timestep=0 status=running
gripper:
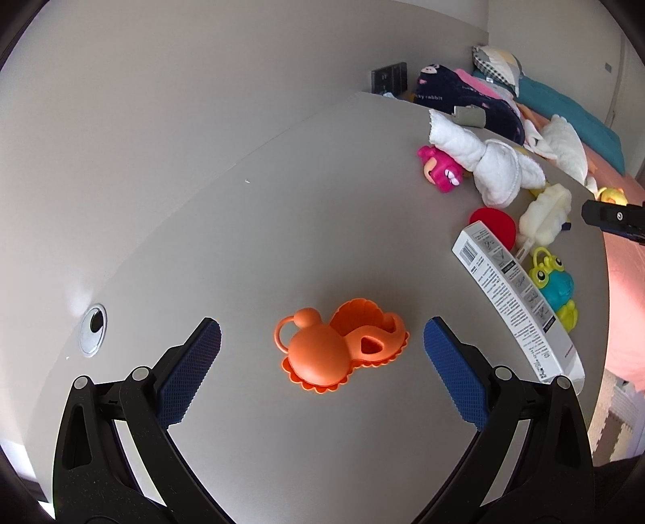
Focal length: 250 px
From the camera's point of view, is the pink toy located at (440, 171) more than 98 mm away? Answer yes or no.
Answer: yes
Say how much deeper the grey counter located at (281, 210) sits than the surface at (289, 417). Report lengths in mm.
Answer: 104
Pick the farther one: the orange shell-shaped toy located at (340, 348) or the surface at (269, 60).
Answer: surface at (269, 60)
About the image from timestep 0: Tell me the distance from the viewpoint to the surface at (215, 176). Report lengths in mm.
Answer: 286
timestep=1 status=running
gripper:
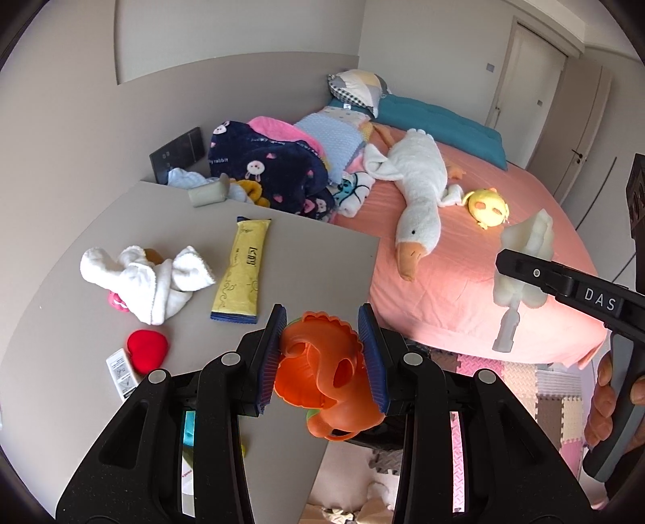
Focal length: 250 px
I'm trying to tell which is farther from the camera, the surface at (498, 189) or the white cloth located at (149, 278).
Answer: surface at (498, 189)
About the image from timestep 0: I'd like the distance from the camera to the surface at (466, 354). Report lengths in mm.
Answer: 75
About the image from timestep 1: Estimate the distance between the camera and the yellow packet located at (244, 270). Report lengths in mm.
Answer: 261
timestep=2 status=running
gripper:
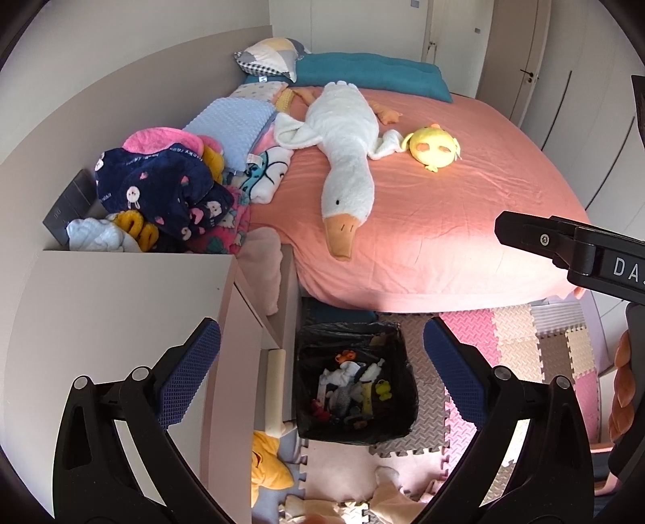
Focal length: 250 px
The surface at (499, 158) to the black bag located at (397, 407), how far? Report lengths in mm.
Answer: 1158
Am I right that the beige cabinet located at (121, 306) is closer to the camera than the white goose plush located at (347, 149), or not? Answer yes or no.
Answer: yes
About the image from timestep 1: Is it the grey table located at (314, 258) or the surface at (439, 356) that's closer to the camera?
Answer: grey table located at (314, 258)
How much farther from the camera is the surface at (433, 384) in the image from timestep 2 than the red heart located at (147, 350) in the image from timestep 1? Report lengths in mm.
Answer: 618
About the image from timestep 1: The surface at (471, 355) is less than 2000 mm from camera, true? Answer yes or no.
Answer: yes
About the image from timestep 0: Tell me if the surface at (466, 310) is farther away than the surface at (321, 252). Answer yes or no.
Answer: no
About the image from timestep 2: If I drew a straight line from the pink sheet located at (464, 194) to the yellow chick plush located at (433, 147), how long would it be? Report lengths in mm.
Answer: 195
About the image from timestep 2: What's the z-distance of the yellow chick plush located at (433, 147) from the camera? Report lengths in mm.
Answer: 759
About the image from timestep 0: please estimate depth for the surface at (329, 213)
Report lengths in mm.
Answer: 231
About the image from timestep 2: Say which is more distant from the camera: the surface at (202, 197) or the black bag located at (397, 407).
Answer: black bag located at (397, 407)
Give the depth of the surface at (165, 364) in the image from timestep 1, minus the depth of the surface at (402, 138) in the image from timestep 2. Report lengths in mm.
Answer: -674
